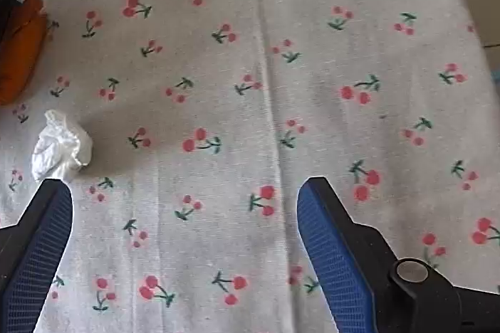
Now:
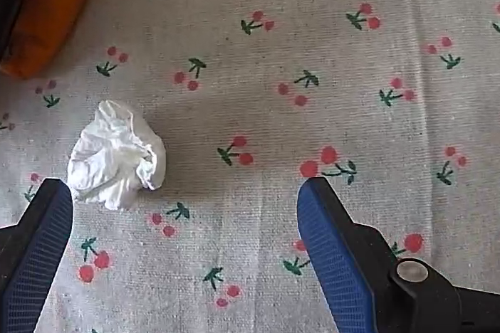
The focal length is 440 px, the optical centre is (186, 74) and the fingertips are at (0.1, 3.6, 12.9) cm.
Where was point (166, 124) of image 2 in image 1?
[95, 125]
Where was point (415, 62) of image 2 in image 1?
[261, 61]
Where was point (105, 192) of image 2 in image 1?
[54, 172]
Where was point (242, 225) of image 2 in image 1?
[146, 188]
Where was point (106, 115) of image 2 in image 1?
[51, 120]
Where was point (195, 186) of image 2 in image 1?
[115, 164]
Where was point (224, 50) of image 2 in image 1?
[130, 70]
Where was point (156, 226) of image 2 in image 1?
[92, 195]
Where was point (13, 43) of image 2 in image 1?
out of view
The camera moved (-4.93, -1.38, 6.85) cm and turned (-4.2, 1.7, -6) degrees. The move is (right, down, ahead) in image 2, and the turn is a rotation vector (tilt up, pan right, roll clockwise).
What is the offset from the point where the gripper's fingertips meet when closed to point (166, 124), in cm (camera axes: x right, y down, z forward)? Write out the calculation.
Same point in image 1: (95, 125)
Lens distortion: small
Without the rotation = (95, 125) rotated by (4.2, -1.7, 6) degrees = (79, 82)
Parallax in x = 79 - 166 = -87 px
Pixels from centre = 79 - 186 = -107 px
Depth = (focal length * move right - pixels from centre * move ahead) / parallax = (440 * (-4.93) - (-107) * 6.85) / (-87) = (-2169.2 - (-732.95)) / (-87) = -1436.25 / (-87) = 16.5 cm
Right of the camera = (x - centre x) * depth / focal length = (166 - 186) * 16.5 / 440 = -0.8 cm
Down from the camera = (y - centre y) * depth / focal length = (124 - 74) * 16.5 / 440 = 1.9 cm
From the fingertips = (right, down, depth) - fingertips = (-0.8, 1.9, 16.5) - (0.1, 3.6, 12.9) = (-0.9, -1.7, 3.6) cm
If I closed now, would that point be between the fingertips? no
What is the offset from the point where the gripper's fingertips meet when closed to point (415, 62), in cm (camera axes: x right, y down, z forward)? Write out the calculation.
Same point in image 1: (261, 61)
Lens distortion: too large to triangulate
Depth ≈ 14.0 cm
Right of the camera ≈ 8.1 cm
Down from the camera ≈ -0.4 cm
From the fingertips = (right, down, depth) - fingertips = (8.1, -0.4, 14.0) - (0.1, 3.6, 12.9) = (8.0, -4.0, 1.1) cm
If I closed now, would that point be between the fingertips? no
